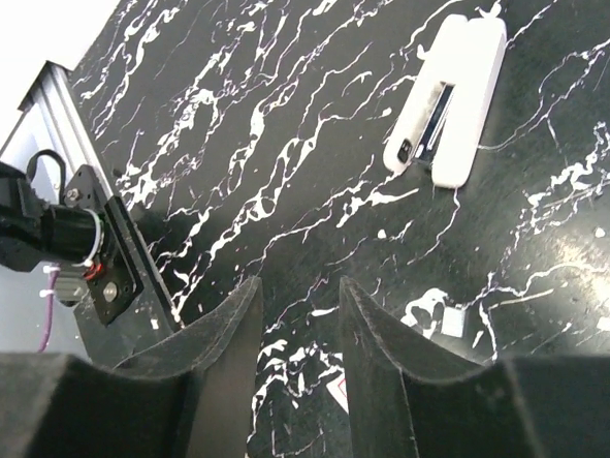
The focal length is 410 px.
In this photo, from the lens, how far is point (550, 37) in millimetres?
249

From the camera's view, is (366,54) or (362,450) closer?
(362,450)

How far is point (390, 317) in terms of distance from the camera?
0.104 meters

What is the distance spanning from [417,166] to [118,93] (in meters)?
0.390

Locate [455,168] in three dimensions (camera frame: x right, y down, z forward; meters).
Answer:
(0.091, -0.037, 0.244)

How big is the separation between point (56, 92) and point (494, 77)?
592mm

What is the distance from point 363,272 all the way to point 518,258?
0.099 metres

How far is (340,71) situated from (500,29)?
0.403 ft

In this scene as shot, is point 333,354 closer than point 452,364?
No

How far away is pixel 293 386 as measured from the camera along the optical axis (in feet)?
0.997

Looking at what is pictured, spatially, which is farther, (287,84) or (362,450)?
(287,84)

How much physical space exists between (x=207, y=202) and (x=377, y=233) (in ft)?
0.568

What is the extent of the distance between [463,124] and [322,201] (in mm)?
117

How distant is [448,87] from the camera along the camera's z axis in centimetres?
25.7

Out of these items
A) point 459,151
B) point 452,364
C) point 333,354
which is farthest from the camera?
point 333,354

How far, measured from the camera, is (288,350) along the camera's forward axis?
0.311 meters

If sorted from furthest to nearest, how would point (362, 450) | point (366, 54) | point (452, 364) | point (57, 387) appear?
point (366, 54)
point (362, 450)
point (452, 364)
point (57, 387)

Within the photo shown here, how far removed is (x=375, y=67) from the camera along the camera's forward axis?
310 mm

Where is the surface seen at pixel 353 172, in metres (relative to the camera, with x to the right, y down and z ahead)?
(0.036, -0.043, 0.306)

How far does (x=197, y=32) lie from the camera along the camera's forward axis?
428 millimetres

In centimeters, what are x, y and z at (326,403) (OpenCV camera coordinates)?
(1.5, 12.5, 28.8)

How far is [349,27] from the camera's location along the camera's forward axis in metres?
0.328

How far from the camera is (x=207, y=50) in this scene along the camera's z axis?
41.5 centimetres
